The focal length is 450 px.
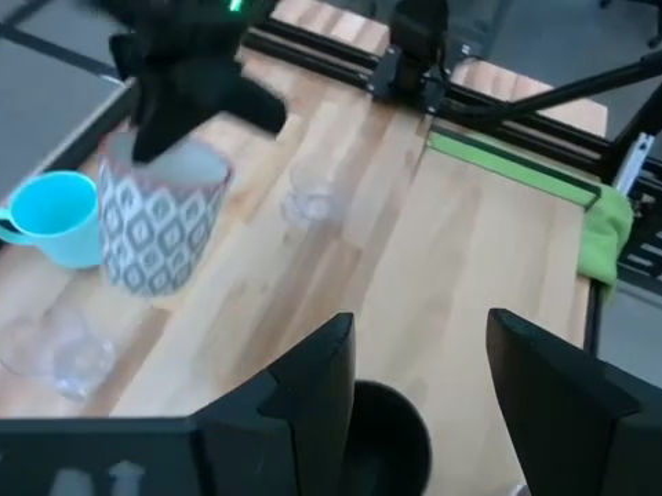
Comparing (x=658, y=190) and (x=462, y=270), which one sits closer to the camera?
(x=462, y=270)

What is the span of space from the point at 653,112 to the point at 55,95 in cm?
194.3

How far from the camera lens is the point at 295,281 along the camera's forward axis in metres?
0.581

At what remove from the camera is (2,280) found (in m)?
0.558

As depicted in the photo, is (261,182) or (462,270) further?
(261,182)

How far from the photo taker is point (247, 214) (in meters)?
0.627

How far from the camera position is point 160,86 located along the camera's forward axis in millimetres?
312

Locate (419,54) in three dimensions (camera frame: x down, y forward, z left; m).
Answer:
(-0.294, 0.668, -0.136)

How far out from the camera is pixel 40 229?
0.526 m

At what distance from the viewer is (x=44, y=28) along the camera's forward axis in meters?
1.961

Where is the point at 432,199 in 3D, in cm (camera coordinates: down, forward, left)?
(-5.3, 47.6, -11.0)

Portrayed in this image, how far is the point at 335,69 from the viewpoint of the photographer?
0.770 m

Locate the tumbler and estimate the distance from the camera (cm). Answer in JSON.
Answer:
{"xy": [388, 434], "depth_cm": 27.7}

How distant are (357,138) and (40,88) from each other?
5.334 ft

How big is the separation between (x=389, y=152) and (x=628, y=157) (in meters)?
0.370

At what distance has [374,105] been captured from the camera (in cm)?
75.0

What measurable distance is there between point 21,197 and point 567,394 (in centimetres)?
58.4

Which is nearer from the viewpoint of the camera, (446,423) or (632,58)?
(446,423)
